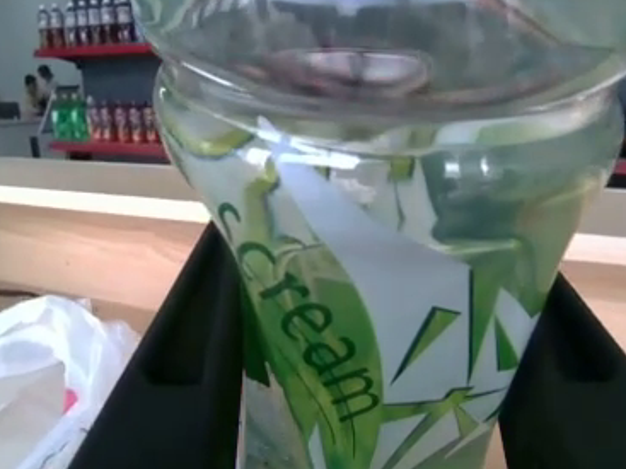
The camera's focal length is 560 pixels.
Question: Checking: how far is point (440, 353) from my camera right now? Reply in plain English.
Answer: Point (440, 353) appears at a camera distance of 80 millimeters.

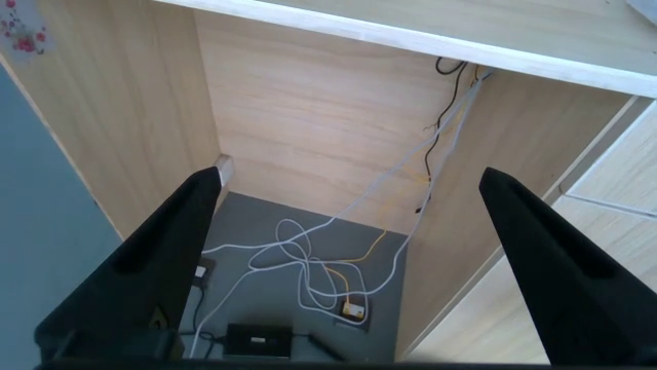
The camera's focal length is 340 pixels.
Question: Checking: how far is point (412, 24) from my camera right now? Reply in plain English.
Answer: Point (412, 24) appears at a camera distance of 330 millimeters.

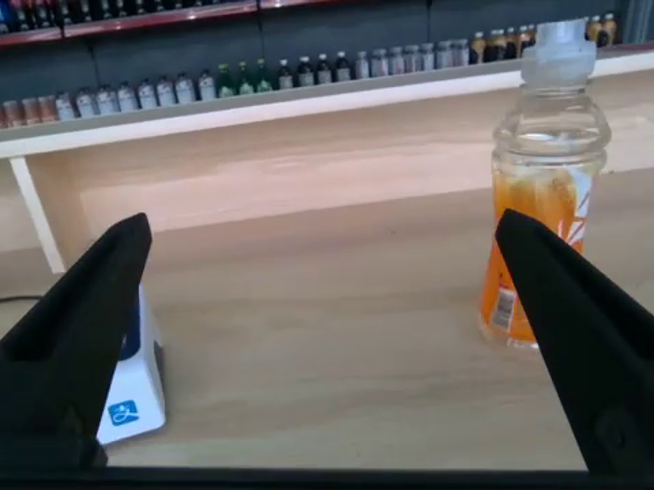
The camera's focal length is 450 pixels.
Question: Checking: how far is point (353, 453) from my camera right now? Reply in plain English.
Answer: Point (353, 453) appears at a camera distance of 294 millimeters.

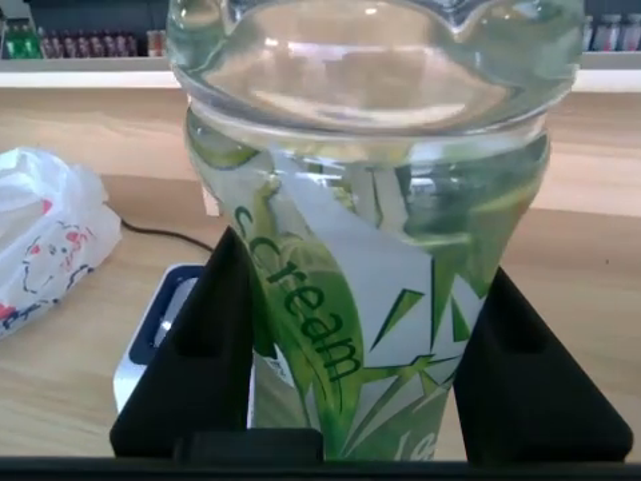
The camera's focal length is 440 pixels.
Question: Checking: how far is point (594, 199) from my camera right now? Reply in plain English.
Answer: Point (594, 199) appears at a camera distance of 537 millimeters.

